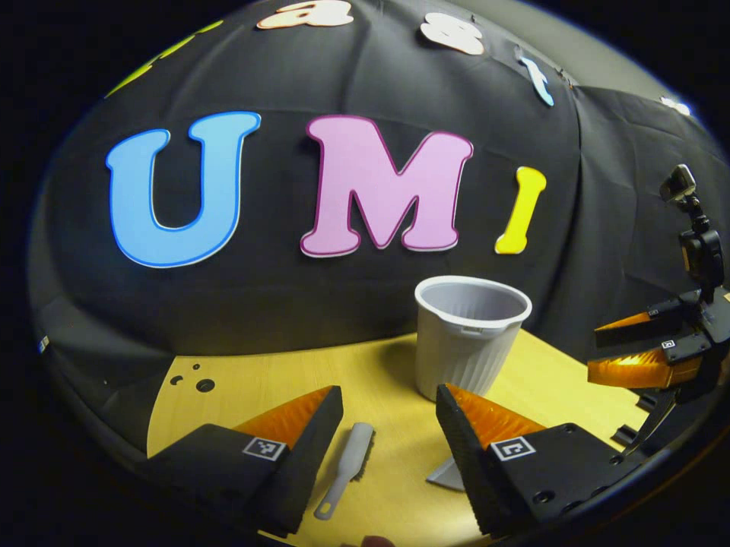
(1) Which is nearest the camera out of the point at <395, 365> and the point at <350, 150>?
[a] the point at <395, 365> [b] the point at <350, 150>
Solution: [b] the point at <350, 150>
(2) Which is nearest the camera out of the point at <396, 343> and the point at <220, 150>?
[a] the point at <396, 343> [b] the point at <220, 150>
Solution: [b] the point at <220, 150>
(3) Which is nearest the camera out of the point at <516, 252> and the point at <418, 215>?
[a] the point at <418, 215> [b] the point at <516, 252>
Solution: [a] the point at <418, 215>
(4) Find the depth of the point at <296, 279>.
[a] 491 mm [b] 150 mm [c] 271 mm [d] 888 mm
Solution: [a] 491 mm
(5) Quick check: how far is the point at <395, 365> from the point at <296, 279>?
[a] 367 mm [b] 221 mm [c] 133 mm [d] 80 mm
Solution: [a] 367 mm
(6) Estimate how far the point at <350, 150> lies from the point at <396, 343> in the physical scene.
[a] 2799 mm [b] 6026 mm [c] 1301 mm [d] 604 mm
Solution: [d] 604 mm
(7) Distance, the point at <516, 252> to the point at <220, 150>?
[a] 371 mm [b] 801 mm
Solution: [b] 801 mm
